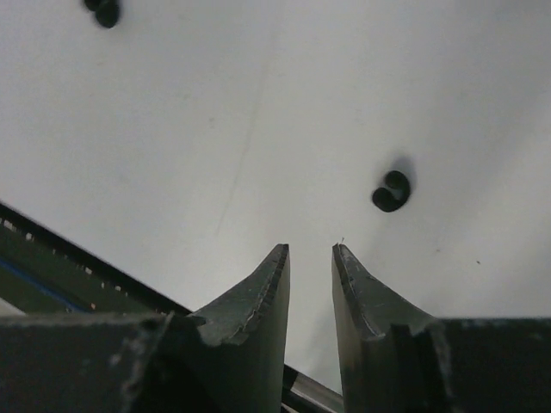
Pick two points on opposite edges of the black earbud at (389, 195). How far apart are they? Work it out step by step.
True size ≈ 2.6 cm
Opposite edges: (380, 209), (405, 176)
Size in pixels = √((405 - 380)² + (209 - 176)²) = 41 px
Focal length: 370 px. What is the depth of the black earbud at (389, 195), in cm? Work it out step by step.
Depth = focal length × true size / size in pixels = 370 × 2.6 / 41 = 23.5 cm
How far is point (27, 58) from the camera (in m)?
0.294
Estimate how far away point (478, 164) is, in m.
0.223
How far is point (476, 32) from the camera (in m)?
0.197
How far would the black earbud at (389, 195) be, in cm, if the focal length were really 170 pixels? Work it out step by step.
Depth = focal length × true size / size in pixels = 170 × 2.6 / 41 = 10.8 cm
